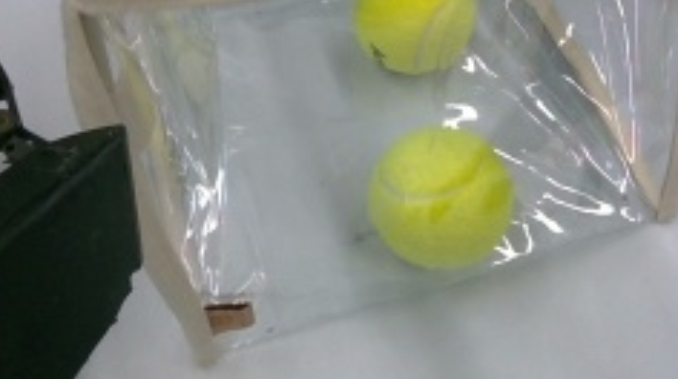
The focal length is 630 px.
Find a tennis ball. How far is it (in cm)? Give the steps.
Position in the image: (440, 190)
Opposite edges: (391, 148), (490, 248)
Size in the image = √((490 - 391)² + (248 - 148)²) = 141 px
Actual size ≈ 6.2 cm
Depth = focal length · actual size / size in the image = 630 · 6.2 / 141 = 27.7 cm
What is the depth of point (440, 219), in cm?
26.6
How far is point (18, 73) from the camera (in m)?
0.357
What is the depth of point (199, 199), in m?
0.325
